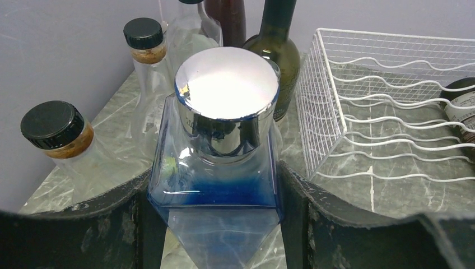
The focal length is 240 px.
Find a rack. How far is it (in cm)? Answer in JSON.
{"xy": [362, 113], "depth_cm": 48.6}
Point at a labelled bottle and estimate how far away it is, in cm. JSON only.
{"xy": [55, 127], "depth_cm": 12.8}
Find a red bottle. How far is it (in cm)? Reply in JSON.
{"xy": [224, 10], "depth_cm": 33.5}
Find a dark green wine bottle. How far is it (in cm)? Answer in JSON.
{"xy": [271, 44], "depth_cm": 24.6}
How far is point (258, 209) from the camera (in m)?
0.097
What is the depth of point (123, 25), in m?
0.490
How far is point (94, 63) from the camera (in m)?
0.439
